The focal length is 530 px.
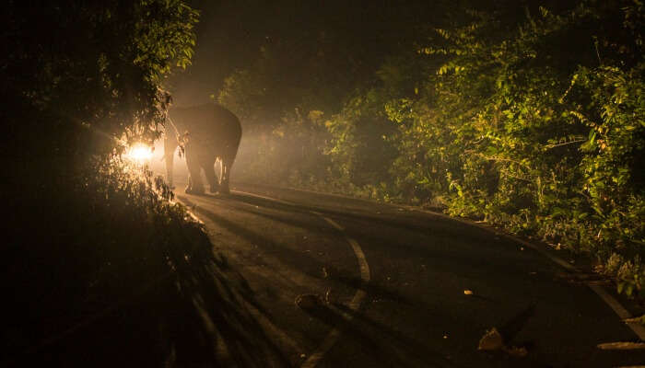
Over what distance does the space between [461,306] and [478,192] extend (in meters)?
8.22

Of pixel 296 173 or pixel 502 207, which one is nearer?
pixel 502 207

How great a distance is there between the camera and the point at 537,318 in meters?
5.73

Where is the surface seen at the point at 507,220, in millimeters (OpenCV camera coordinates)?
(4113, 810, 11719)

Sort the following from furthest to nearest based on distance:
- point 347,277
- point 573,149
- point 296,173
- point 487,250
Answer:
point 296,173
point 573,149
point 487,250
point 347,277

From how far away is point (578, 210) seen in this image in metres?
9.92

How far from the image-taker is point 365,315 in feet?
19.2

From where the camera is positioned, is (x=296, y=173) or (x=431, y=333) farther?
(x=296, y=173)

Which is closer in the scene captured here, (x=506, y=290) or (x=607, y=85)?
(x=506, y=290)

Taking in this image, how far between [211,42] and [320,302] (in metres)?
29.4

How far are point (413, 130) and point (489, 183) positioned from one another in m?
4.16

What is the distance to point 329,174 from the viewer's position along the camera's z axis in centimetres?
2234

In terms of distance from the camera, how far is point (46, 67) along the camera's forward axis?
263 inches

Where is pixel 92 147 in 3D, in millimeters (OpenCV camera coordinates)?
(-3174, -502, 7266)

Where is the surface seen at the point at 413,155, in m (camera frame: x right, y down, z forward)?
(3.10, -0.96, 17.97)

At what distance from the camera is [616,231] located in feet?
27.5

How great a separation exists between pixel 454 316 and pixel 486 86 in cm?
884

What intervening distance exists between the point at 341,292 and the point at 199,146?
1248cm

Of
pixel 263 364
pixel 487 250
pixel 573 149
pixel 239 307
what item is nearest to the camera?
pixel 263 364

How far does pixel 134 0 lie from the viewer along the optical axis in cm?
743

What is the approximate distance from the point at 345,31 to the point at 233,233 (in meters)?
14.8

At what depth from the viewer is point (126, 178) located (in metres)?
8.41

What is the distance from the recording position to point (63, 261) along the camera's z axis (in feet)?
20.0
